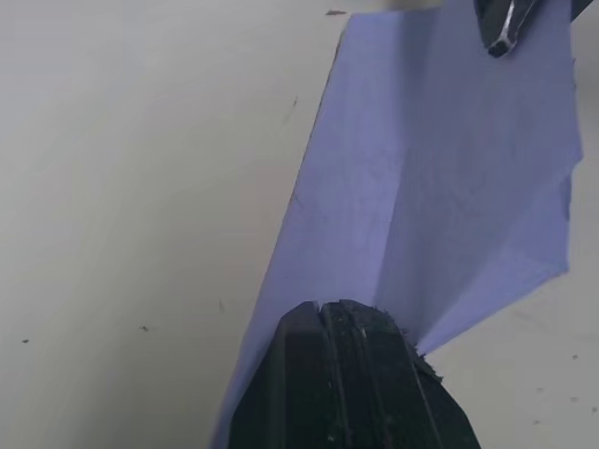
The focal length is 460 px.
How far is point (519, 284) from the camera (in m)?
0.097
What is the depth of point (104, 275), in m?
0.111
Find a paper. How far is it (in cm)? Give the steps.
Pixel: (427, 212)
Edges: (286, 212), (526, 292)
Size in the image = √((526 - 286)² + (292 - 212)²) = 253 px
Physical size ≈ 5.9 cm
Depth = focal length × physical size / size in the image = 460 × 5.9 / 253 = 10.7 cm
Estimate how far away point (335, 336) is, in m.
0.070
